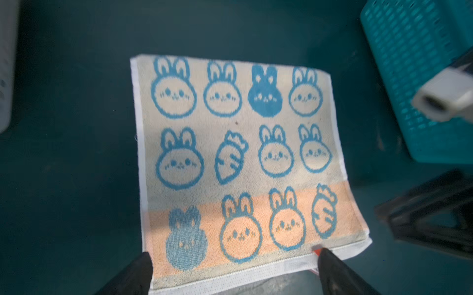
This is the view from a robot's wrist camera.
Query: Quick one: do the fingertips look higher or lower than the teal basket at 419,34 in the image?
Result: Lower
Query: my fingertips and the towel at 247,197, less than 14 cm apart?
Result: Yep
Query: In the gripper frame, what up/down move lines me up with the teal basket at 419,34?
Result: Up: 12.2 cm
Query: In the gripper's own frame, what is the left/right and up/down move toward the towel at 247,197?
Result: Right: 1.7 cm / down: 4.2 cm
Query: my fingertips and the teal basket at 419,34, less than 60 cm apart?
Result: Yep
